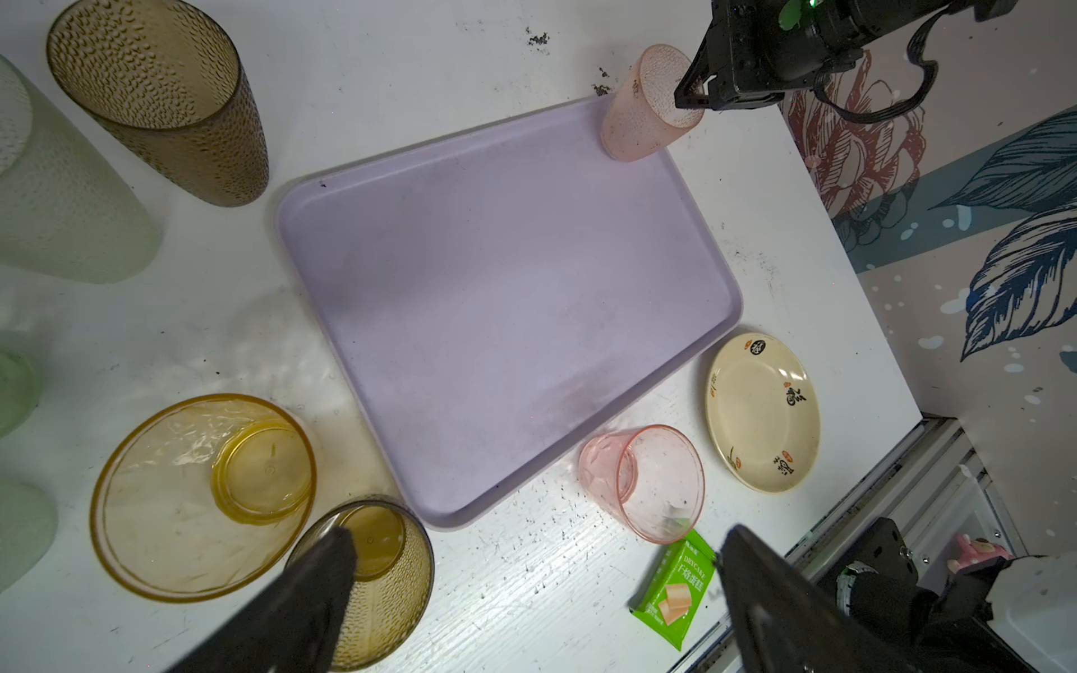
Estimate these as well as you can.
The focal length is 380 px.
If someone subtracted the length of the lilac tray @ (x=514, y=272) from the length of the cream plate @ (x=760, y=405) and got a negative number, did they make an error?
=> no
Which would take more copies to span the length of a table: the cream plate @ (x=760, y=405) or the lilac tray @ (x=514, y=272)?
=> the cream plate
